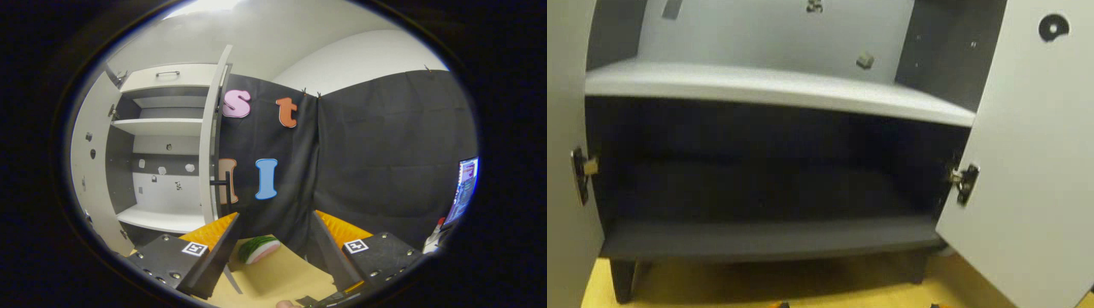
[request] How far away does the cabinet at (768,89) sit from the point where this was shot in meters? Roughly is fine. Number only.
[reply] 0.29
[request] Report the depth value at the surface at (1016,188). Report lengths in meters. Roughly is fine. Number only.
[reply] 0.30
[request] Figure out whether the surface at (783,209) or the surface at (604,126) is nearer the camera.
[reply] surface at (604,126)
